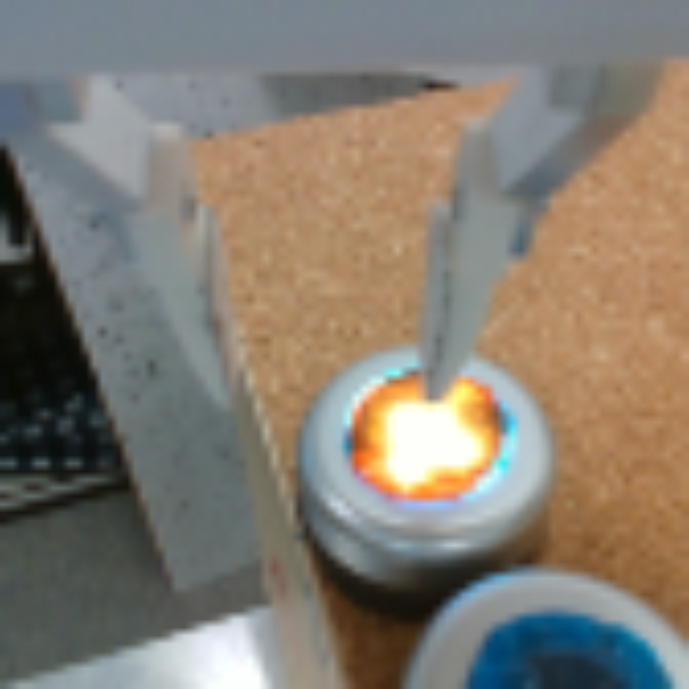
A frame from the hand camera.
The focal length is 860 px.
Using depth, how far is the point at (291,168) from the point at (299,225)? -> About 38 millimeters
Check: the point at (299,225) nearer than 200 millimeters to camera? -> No
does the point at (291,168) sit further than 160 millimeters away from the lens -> Yes
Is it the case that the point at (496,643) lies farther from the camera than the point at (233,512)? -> No
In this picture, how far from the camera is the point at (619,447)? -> About 264 millimeters
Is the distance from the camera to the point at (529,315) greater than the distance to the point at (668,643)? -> Yes
